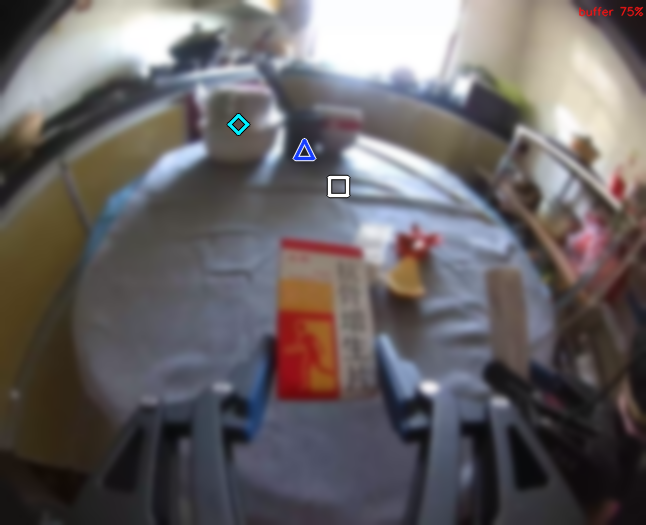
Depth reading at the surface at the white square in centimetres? 43.6
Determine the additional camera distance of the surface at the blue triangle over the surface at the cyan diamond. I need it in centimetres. 10.5
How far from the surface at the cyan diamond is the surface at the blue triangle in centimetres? 15.7
